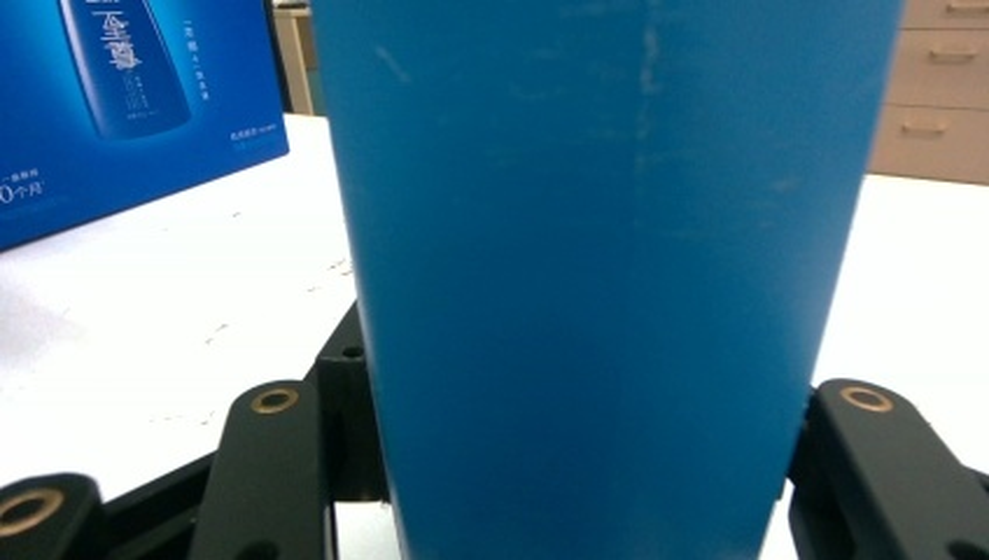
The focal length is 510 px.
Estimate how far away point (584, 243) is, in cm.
4.7
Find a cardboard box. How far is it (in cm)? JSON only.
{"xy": [143, 99], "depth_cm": 34.8}
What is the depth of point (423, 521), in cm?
6.5
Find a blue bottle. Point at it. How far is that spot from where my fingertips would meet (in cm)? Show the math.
Where the fingertips would meet: pixel (533, 309), depth ~ 11.2 cm
Blue bottle: pixel (124, 68), depth ~ 33.5 cm
Forward = object depth - fingertip depth = 33.5 - 11.2 = 22.3 cm
Right of the fingertips ~ -25.4 cm
Down from the fingertips ~ -14.7 cm
Distance = sqrt(forward**2 + right**2 + down**2) = sqrt(22.3**2 + (-25.4)**2 + (-14.7)**2) = 36.9 cm
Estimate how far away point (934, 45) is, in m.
1.097
